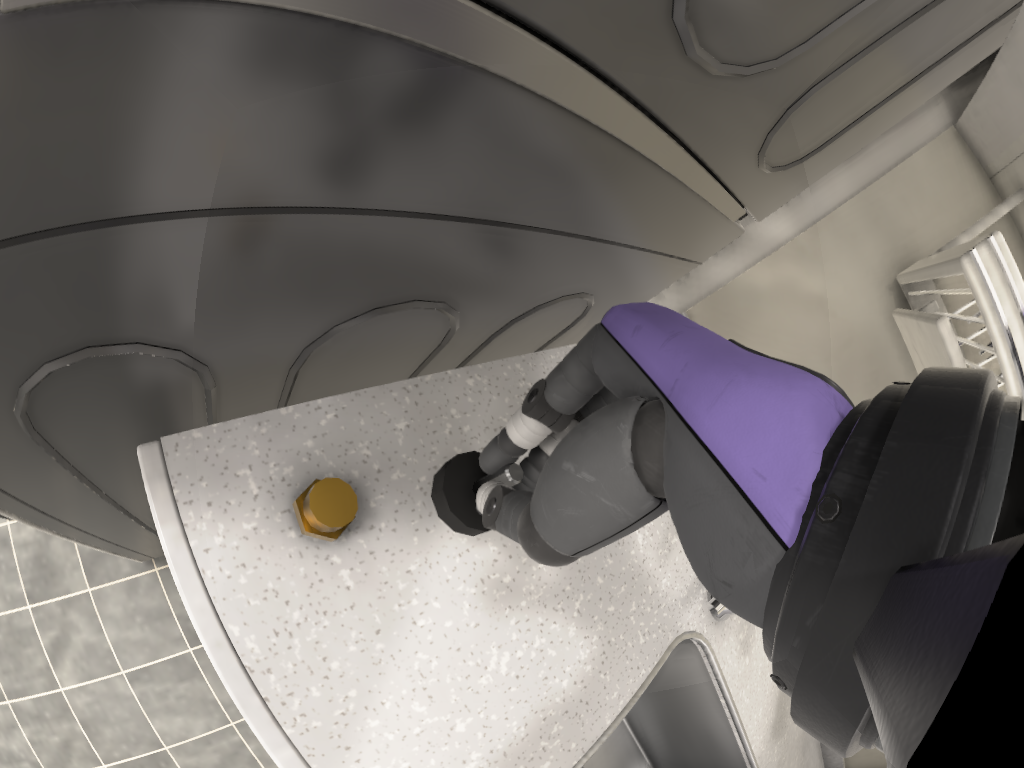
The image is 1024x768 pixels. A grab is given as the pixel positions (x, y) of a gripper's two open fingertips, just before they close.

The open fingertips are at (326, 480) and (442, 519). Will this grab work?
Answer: No

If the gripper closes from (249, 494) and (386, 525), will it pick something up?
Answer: Yes

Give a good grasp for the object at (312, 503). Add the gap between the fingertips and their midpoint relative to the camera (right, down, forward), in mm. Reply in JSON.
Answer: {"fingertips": [[288, 473], [354, 550]], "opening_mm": 51, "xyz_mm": [-96, 64, 181]}

